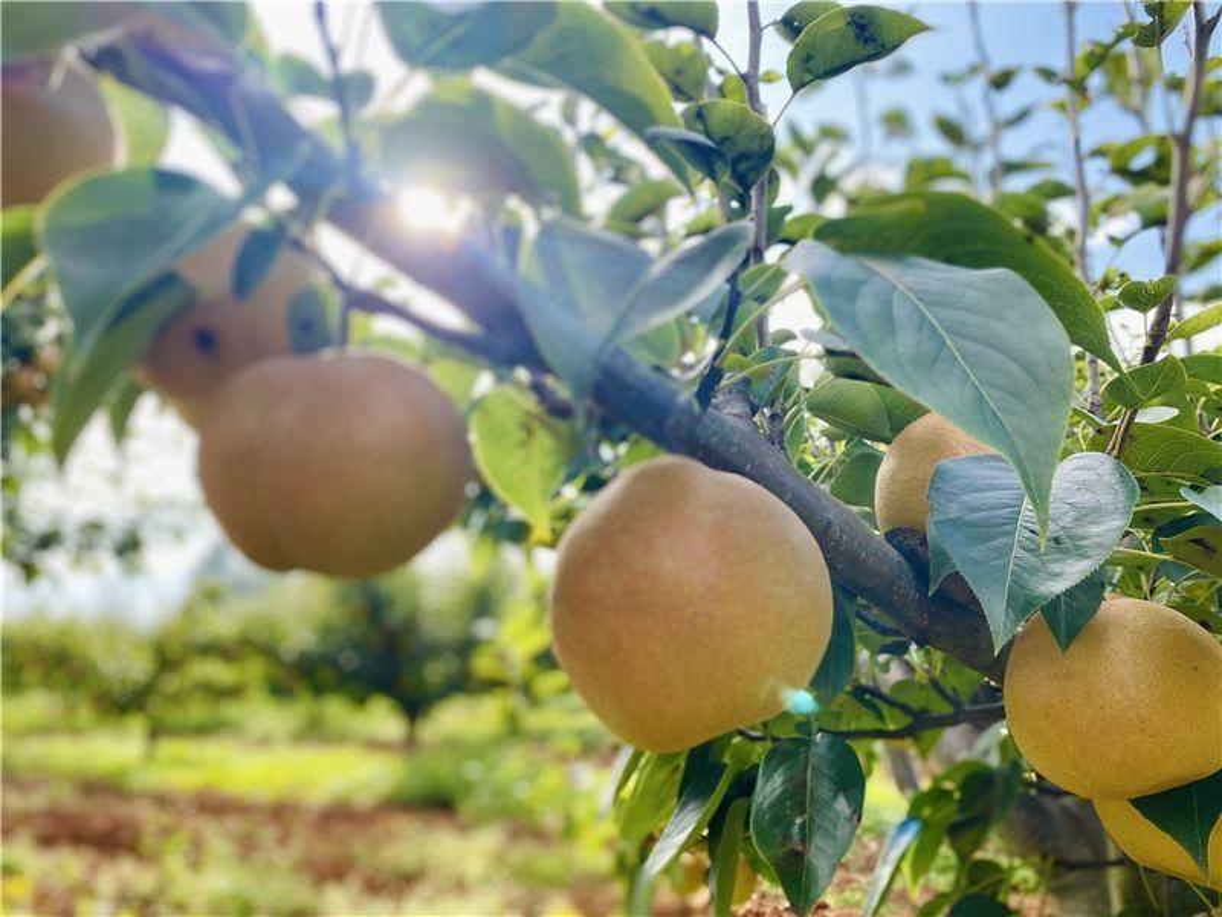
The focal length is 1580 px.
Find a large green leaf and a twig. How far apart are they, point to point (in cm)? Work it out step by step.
Large green leaf: pixel (973, 249), depth ~ 48.6 cm
Twig: pixel (931, 722), depth ~ 70.2 cm
Offset across the image ~ 18.4 cm
Depth offset = 70.2 - 48.6 = 21.6 cm
Distance = sqrt(offset across the image**2 + depth offset**2) = sqrt(18.4**2 + 21.6**2) = 28.4 cm
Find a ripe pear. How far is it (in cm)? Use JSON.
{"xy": [689, 602], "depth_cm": 50.0}
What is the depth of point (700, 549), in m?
0.50
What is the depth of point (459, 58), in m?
0.53
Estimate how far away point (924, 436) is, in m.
0.59
